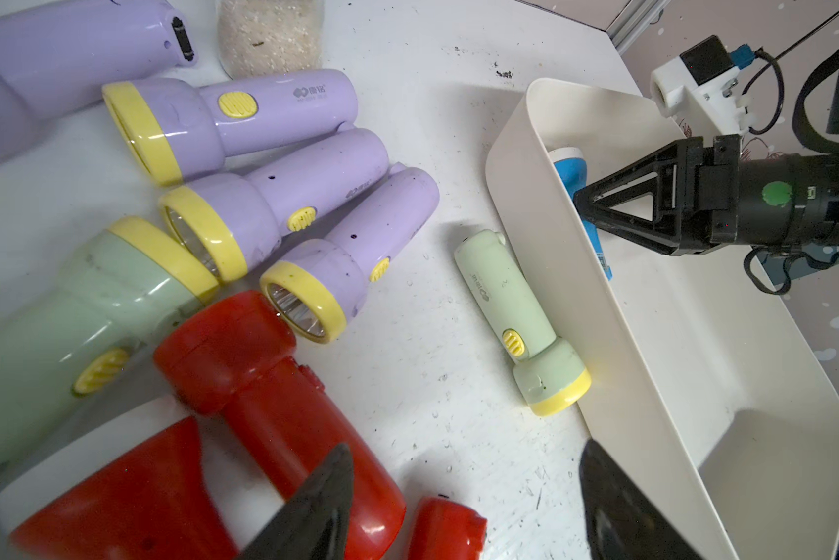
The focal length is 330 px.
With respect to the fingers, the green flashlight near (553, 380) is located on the right.
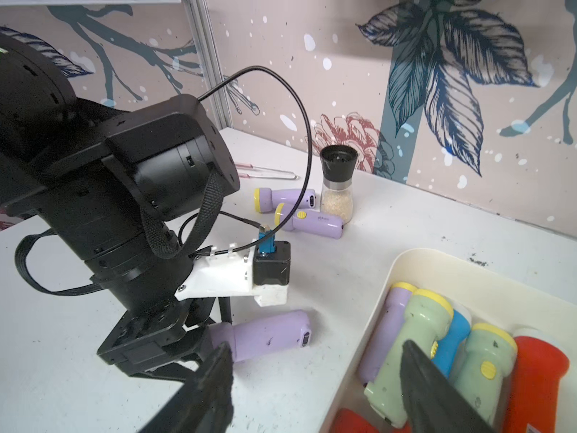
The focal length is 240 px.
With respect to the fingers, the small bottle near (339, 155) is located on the right.
